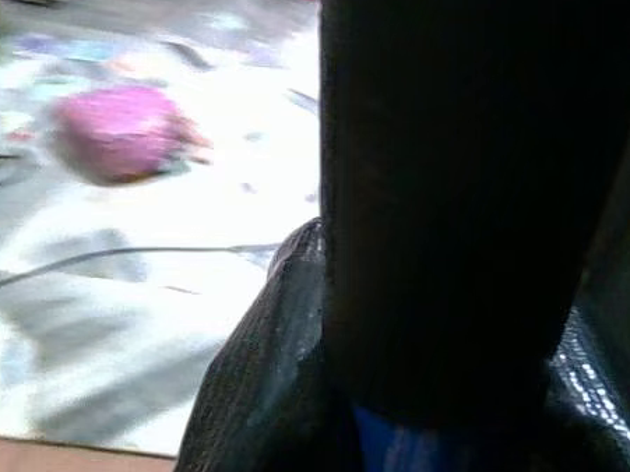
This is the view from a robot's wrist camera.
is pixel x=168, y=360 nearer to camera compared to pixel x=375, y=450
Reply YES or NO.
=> NO
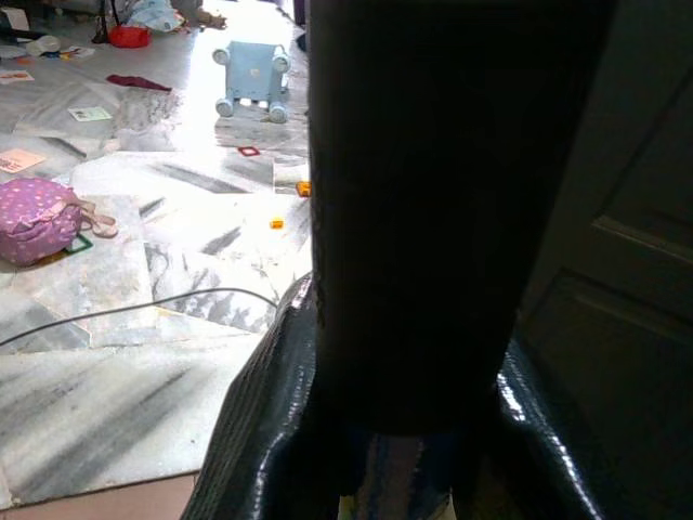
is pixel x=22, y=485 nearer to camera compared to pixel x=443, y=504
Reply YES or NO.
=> NO
